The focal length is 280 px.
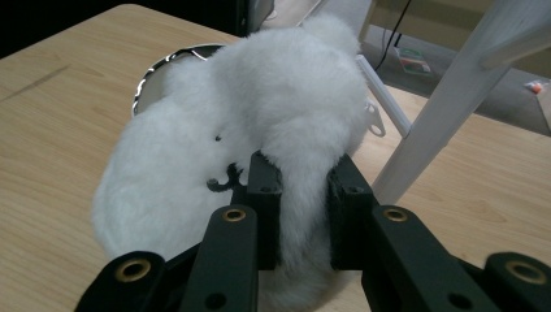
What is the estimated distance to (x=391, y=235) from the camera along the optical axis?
0.061 metres

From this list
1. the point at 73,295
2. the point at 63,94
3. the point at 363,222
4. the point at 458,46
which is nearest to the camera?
the point at 363,222

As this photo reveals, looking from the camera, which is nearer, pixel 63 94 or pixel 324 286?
pixel 324 286

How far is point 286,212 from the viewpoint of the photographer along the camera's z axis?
8.0 centimetres

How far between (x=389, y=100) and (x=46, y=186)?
0.297 m

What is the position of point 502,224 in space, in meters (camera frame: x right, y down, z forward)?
(0.237, 0.072, 0.292)

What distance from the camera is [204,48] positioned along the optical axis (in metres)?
0.222

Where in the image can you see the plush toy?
(248, 130)

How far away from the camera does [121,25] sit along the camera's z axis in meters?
0.456

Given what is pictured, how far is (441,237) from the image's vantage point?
27.4cm

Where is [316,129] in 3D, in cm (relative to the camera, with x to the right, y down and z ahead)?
(1.3, -0.8, 8.5)

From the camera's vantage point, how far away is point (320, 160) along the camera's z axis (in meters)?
0.083

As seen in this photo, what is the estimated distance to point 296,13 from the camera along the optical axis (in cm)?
211.2

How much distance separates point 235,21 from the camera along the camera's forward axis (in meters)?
1.458

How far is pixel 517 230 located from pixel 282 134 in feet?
1.088

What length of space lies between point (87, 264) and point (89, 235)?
25 millimetres

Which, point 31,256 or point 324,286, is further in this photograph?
point 31,256

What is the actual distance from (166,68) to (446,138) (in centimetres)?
20.1
